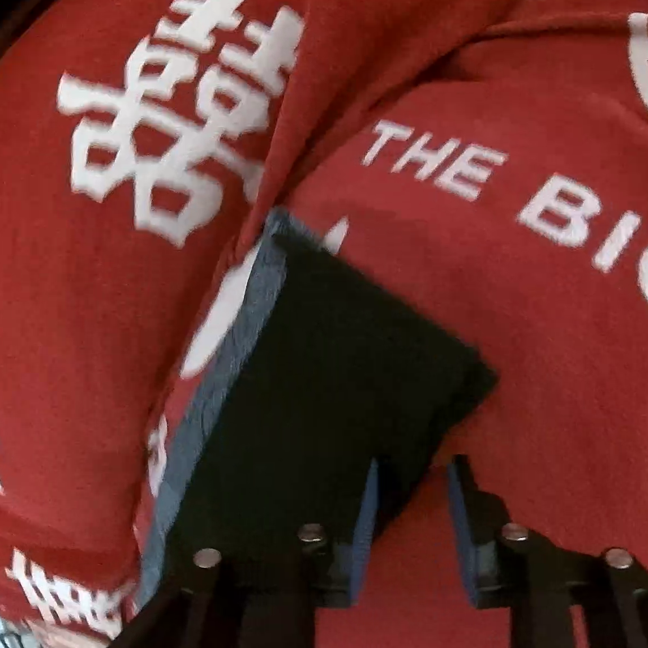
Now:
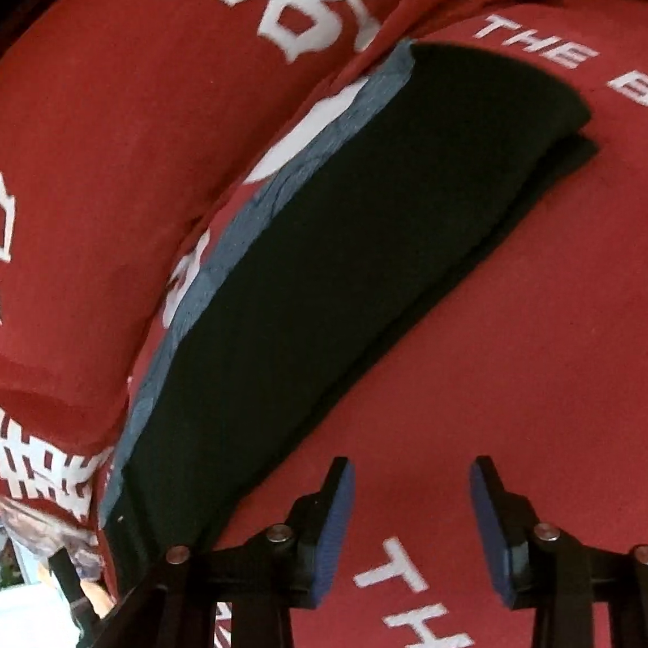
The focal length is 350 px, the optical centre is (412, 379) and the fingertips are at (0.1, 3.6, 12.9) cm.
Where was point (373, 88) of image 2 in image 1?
[257, 285]
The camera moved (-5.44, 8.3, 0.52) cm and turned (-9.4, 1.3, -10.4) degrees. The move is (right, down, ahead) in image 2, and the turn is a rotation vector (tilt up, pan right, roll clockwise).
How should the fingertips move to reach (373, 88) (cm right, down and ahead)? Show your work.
Same point in image 1: (257, 285)
Lens distortion: significant, but it mostly cancels in the depth
Corrected for the turn = (257, 285) rotated by (9.4, -1.3, 10.4) degrees = (263, 189)
Shift in x = 263 - 373 = -110 px
Pixels from centre = 263 - 412 = -149 px
Depth = (focal length × move right - pixels from centre × move ahead) / shift = (350 × (-5.44) - (-149) × 0.52) / (-110) = (-1904 - (-77.48)) / (-110) = -1826.52 / (-110) = 16.6 cm
Right of the camera ≈ -2.5 cm
Down from the camera ≈ -18.8 cm
Offset = (right, down, depth) - fingertips = (-2.5, -18.8, 16.6) - (0.1, 3.6, 12.9) = (-2.6, -22.4, 3.7) cm
Would closing now pinch that exact spot? no
